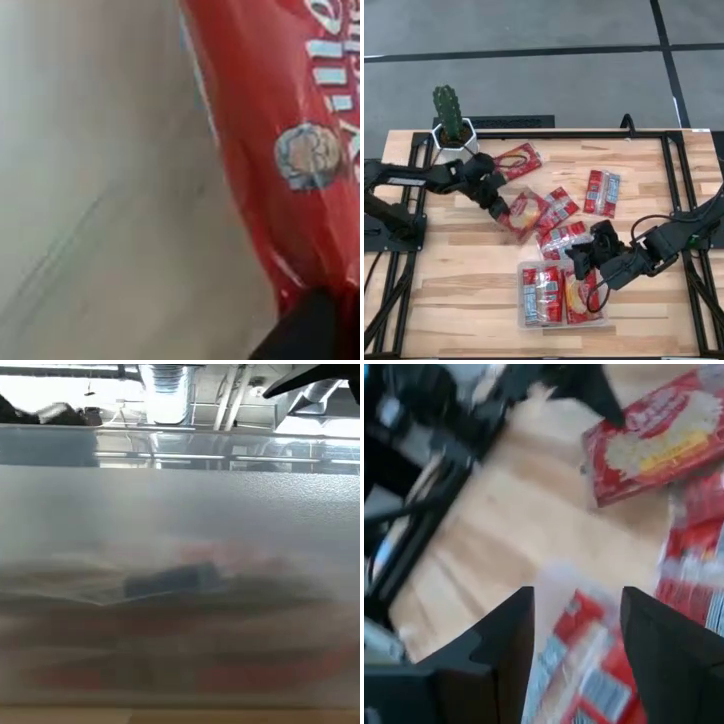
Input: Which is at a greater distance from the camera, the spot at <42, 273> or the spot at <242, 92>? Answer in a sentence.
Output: The spot at <42, 273> is more distant.
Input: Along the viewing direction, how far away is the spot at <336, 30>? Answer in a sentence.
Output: Its depth is about 115 millimeters.
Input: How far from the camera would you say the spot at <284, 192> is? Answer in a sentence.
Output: It's 109 millimeters away.
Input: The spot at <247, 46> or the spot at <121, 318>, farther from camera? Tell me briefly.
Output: The spot at <121, 318>, I'd say.
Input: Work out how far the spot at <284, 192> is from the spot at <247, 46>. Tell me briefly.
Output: Close to 27 millimeters.
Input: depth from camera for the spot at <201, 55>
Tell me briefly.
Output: Roughly 113 millimeters.
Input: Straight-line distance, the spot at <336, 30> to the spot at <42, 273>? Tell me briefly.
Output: Straight line: 87 millimeters.
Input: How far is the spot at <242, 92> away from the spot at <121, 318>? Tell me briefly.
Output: Around 73 millimeters.
